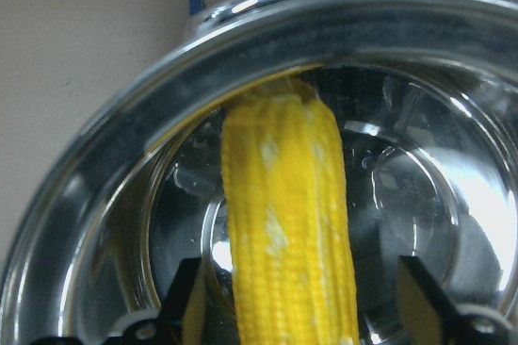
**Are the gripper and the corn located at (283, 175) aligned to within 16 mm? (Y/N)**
N

